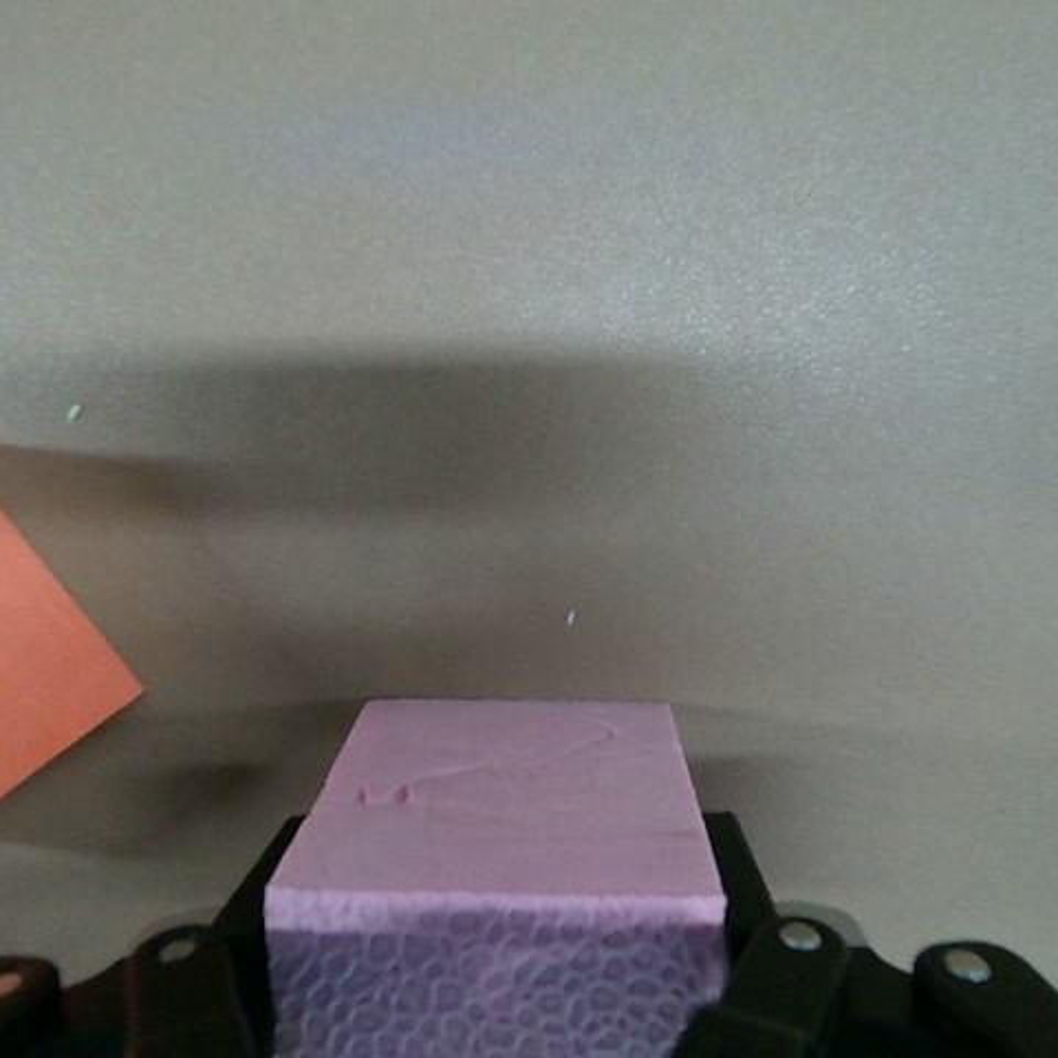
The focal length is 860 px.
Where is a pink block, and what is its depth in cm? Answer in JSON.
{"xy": [492, 887], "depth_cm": 11.0}
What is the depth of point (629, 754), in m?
0.15
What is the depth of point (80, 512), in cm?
16.4
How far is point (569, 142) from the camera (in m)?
0.15
